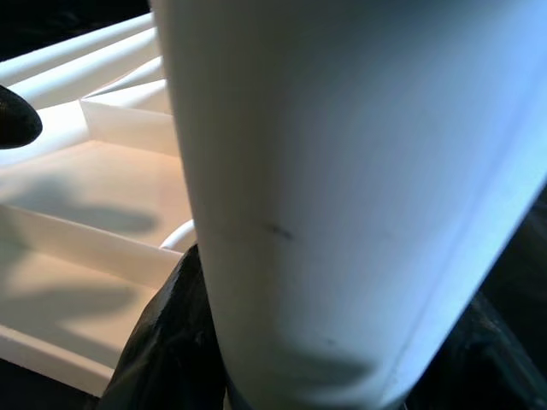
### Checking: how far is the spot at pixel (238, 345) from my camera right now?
5.8 cm

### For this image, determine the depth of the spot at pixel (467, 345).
5.8 cm

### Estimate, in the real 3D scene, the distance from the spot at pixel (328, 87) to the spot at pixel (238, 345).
4.4 cm

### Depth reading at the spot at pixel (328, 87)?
3.7 cm

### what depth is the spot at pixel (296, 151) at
4.1 cm

